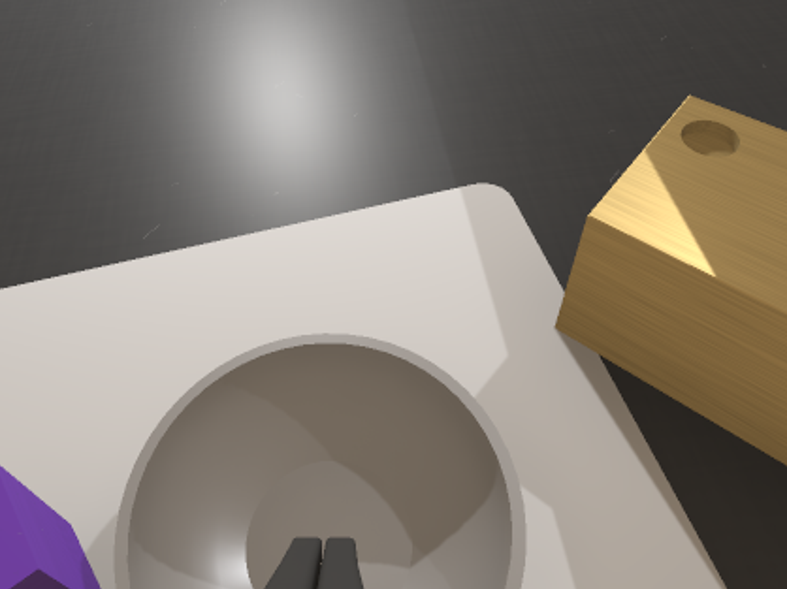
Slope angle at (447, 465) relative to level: 43 deg
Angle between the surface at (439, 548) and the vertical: 56 deg
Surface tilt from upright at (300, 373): 29 deg
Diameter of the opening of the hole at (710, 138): 1.8 cm
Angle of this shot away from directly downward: 35 deg
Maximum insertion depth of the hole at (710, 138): 0.6 cm
